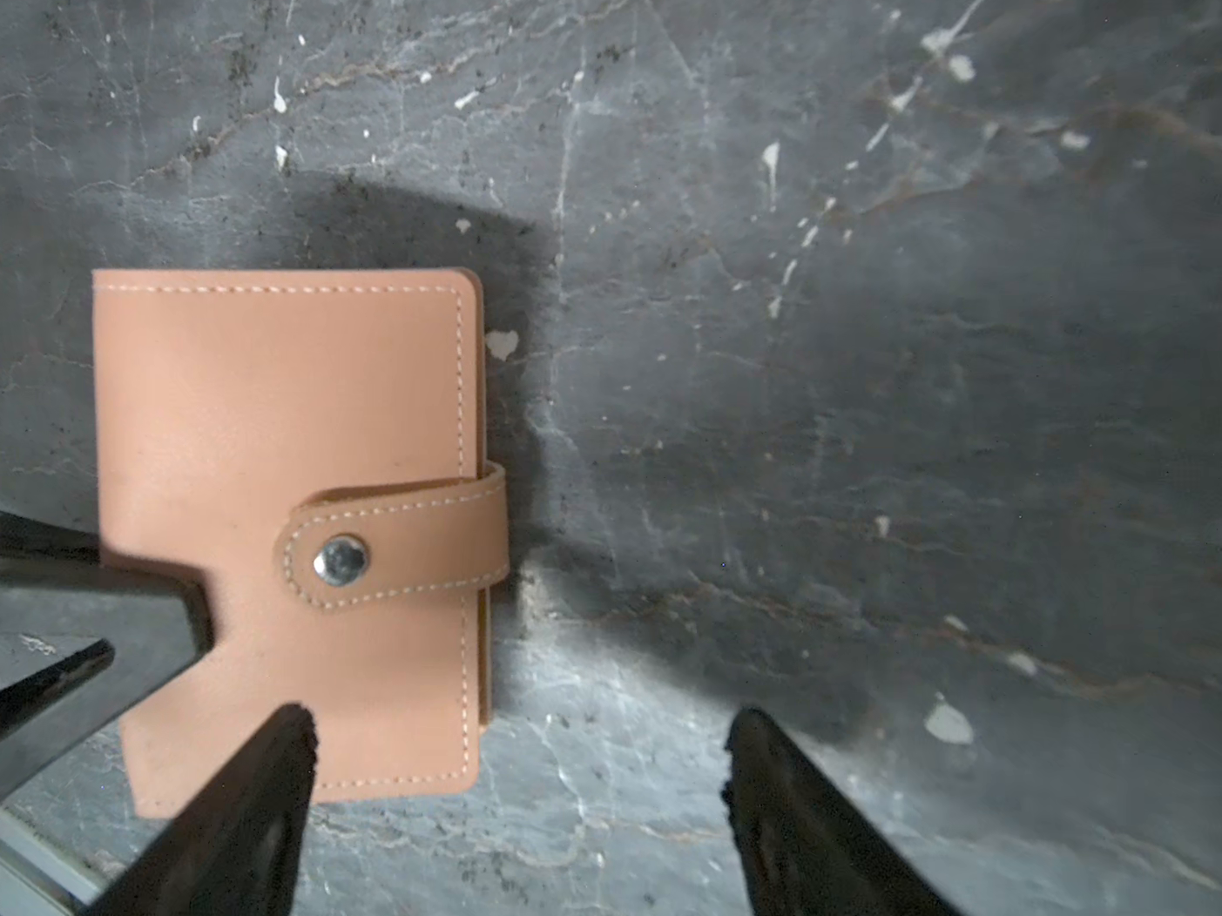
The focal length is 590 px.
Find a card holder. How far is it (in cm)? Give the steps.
Pixel: (283, 420)
Edge pixels: (291, 271), (317, 801)
Apparent size = √((317 − 291)² + (801 − 271)²) = 531 px
Physical size ≈ 10.4 cm
Depth = focal length × physical size ÷ apparent size = 590 × 10.4 ÷ 531 = 11.6 cm
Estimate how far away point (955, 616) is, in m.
0.109
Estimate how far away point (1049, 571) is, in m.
0.104
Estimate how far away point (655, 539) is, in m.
0.126
